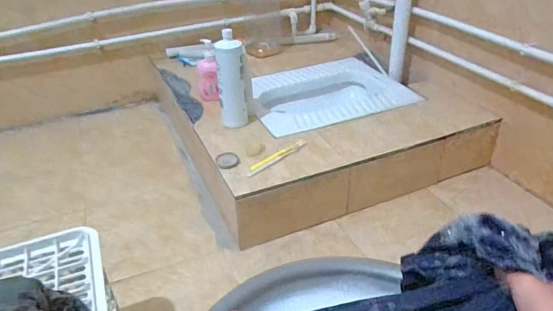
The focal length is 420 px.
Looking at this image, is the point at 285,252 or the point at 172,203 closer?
the point at 285,252

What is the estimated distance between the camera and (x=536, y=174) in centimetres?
118.5

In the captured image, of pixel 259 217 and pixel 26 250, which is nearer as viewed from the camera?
pixel 26 250

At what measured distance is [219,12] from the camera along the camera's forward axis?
5.882 feet

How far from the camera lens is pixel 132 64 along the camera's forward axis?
5.669ft

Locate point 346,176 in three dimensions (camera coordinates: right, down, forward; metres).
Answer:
(0.179, 0.054, 1.087)

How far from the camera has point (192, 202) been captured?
1.203 m

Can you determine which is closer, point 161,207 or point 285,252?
point 285,252

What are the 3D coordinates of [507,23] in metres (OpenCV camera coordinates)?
(0.659, -0.377, 1.212)

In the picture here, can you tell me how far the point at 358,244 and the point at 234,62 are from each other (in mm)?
565

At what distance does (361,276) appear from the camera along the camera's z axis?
760 millimetres

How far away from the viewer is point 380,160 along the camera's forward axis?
1131 millimetres

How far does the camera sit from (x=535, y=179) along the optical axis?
3.900 ft

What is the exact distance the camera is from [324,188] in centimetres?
105.6

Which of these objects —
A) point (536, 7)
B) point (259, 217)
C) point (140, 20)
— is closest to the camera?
point (259, 217)

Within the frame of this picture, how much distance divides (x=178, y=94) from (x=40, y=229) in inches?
23.84

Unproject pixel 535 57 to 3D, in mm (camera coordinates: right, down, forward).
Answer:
(667, -252, 1091)

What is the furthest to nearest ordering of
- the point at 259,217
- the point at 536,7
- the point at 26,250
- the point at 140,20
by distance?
the point at 140,20, the point at 536,7, the point at 259,217, the point at 26,250

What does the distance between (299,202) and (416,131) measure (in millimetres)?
457

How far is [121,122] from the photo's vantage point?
1674 mm

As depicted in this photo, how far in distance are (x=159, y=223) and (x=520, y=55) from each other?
3.487 feet

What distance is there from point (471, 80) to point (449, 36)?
159 mm

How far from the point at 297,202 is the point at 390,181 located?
0.307 meters
